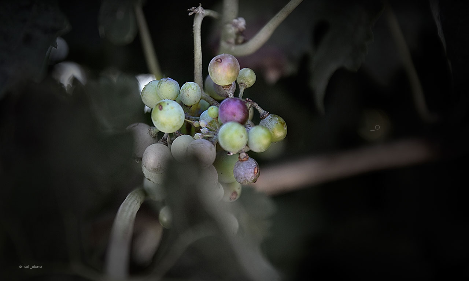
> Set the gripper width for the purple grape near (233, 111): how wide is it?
About 0.4 inches
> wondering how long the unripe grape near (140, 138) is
About 0.6 inches
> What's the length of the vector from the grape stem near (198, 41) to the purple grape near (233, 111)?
About 1.3 inches
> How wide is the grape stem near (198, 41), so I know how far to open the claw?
About 0.1 inches
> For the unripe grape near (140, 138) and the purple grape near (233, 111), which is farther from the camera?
The unripe grape
